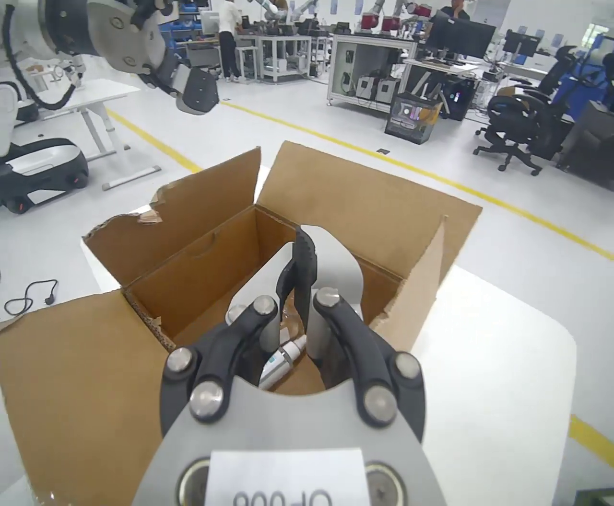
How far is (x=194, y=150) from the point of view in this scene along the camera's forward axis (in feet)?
7.622

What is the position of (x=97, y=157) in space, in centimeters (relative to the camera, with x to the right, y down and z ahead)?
(-191.1, -88.3, 217.8)

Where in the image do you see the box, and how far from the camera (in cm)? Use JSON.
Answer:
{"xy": [360, 205], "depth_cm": 31.6}

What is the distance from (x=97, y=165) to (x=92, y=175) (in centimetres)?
20.0

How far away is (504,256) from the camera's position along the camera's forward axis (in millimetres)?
1301

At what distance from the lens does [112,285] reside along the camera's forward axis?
48.5 centimetres

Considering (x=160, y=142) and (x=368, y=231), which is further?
(x=160, y=142)

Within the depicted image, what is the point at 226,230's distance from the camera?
14.97 inches

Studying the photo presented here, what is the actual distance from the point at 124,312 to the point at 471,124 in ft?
13.248

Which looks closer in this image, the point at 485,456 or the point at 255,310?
the point at 255,310

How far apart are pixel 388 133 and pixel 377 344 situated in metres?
3.072

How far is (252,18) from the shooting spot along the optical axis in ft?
12.847

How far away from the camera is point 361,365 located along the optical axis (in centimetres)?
6.3

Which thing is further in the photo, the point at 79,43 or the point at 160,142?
the point at 160,142

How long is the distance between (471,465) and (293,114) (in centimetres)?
360.4

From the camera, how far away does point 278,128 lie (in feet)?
9.336

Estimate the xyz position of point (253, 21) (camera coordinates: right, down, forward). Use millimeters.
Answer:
(-716, -4119, 3914)

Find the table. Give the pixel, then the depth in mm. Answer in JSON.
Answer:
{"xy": [503, 360], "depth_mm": 356}

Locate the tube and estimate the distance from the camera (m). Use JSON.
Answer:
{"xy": [283, 356], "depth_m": 0.339}

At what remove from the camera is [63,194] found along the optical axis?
180.1 centimetres
